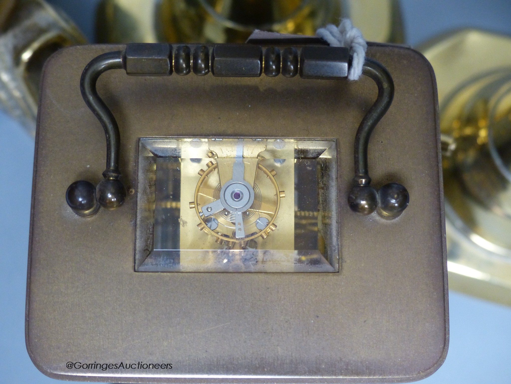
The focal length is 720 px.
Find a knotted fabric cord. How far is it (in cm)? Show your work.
Pixel: (347, 42)
Edge pixels: (332, 24), (361, 74)
Apparent size = sqrt((361 - 332)**2 + (74 - 24)**2) = 58 px
Actual size ~ 1.3 cm
Distance = focal length * actual size / apparent size = 720 * 1.3 / 58 = 16.1 cm
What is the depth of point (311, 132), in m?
0.158
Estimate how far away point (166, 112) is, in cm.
15.9
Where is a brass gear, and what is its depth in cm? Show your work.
Pixel: (250, 216)
Edge pixels: (189, 205), (279, 206)
Apparent size = sqrt((279 - 189)**2 + (206 - 205)**2) = 90 px
Actual size ~ 2.1 cm
Distance = focal length * actual size / apparent size = 720 * 2.1 / 90 = 16.8 cm
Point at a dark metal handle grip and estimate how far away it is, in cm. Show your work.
Pixel: (230, 66)
Edge pixels: (87, 102), (393, 92)
Apparent size = sqrt((393 - 87)**2 + (102 - 92)**2) = 306 px
Actual size ~ 6.4 cm
Distance = focal length * actual size / apparent size = 720 * 6.4 / 306 = 15.1 cm
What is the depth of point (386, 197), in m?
0.151
